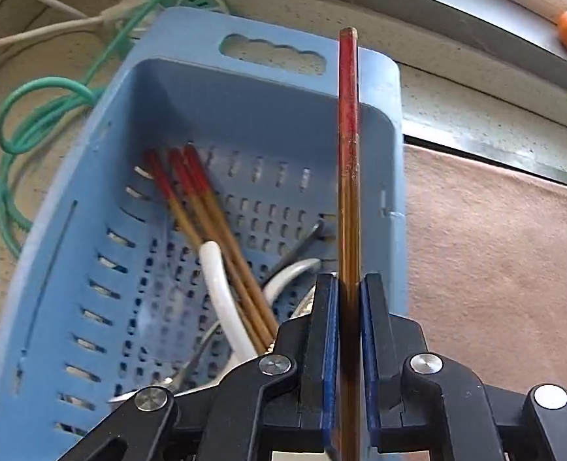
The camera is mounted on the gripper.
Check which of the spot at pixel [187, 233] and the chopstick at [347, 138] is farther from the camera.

The spot at pixel [187, 233].

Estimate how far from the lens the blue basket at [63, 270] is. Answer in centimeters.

18.6 cm.

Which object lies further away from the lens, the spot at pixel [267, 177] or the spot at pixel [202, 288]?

The spot at pixel [267, 177].

